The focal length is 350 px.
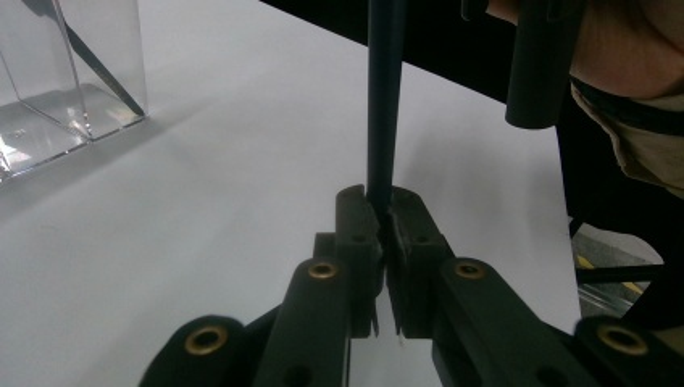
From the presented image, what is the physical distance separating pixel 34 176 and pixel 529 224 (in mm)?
306

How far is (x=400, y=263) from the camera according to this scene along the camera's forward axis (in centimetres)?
8.0

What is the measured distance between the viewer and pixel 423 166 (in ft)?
0.908

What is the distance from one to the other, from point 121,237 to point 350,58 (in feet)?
1.052

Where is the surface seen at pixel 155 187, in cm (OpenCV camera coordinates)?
(-10.1, -0.3, 18.9)

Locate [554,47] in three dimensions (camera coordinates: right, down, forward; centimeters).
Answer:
(8.7, -6.0, 14.3)

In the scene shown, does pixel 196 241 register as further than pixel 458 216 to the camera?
No

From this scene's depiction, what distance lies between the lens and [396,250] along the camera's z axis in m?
0.084

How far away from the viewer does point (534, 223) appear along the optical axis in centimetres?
26.1

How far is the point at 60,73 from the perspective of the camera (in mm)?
164

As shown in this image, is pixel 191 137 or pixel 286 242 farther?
pixel 191 137

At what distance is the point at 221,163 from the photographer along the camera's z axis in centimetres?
21.7

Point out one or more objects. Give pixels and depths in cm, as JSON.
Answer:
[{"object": "dark handle", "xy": [384, 97], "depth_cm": 7.8}]

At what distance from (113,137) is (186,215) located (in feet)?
0.253

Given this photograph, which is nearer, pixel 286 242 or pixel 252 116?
pixel 286 242

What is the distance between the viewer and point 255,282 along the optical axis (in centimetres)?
16.4

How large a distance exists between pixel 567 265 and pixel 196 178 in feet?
0.806

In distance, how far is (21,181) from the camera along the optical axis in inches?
6.69
